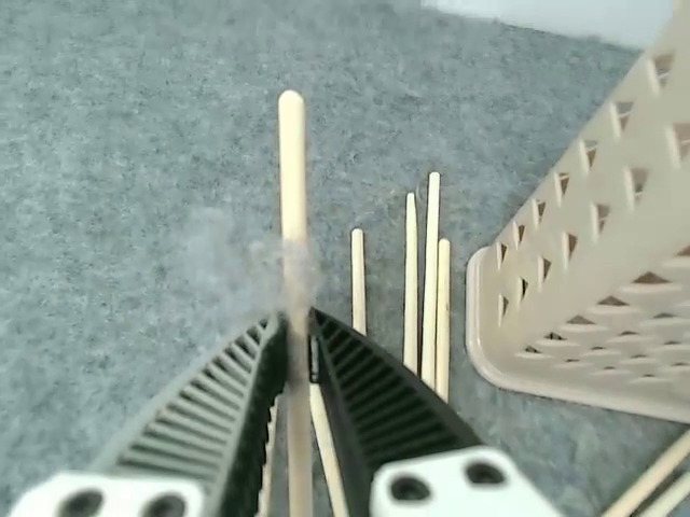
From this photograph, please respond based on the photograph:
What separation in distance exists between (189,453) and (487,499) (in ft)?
0.158

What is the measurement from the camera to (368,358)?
0.379 ft

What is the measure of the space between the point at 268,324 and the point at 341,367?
0.93 inches

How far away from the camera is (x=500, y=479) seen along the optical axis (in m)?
0.075

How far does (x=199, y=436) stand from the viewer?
0.286 ft

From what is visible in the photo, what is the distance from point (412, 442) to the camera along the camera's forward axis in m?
0.088

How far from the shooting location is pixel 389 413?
0.314ft

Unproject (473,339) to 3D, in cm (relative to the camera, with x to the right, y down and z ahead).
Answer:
(6.4, 3.9, 22.8)

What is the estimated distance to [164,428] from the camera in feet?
0.293

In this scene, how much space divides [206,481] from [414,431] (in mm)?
37

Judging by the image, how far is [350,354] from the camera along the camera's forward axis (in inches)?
4.63

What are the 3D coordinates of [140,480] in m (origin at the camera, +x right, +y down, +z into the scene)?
(-0.029, 0.034, 0.074)

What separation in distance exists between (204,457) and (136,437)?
0.014m

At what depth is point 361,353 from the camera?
11.8cm

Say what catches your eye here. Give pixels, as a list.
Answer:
- chopstick (290, 193)

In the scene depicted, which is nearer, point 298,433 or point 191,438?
point 191,438

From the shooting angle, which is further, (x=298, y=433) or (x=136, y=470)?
(x=298, y=433)
